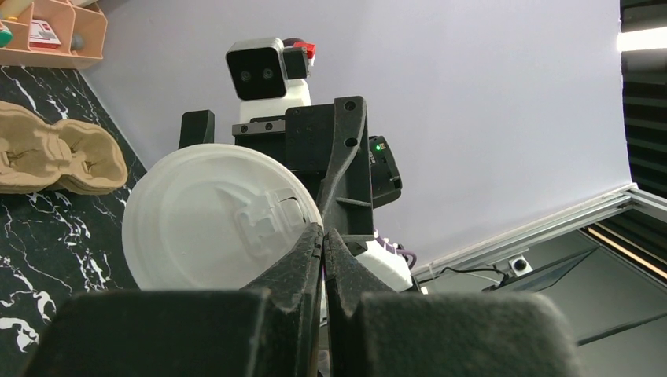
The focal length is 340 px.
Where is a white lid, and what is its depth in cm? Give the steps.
Position in the image: (221, 210)
Opposite edges: (133, 276), (279, 164)
Apparent span = sqrt((279 - 133)**2 + (276 - 164)**2) = 184 px
True span ~ 7.9 cm
Depth = focal length * true span / apparent span = 340 * 7.9 / 184 = 14.6 cm
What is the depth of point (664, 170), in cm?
246.6
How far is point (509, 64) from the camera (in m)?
0.669
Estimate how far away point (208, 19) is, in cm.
63.8
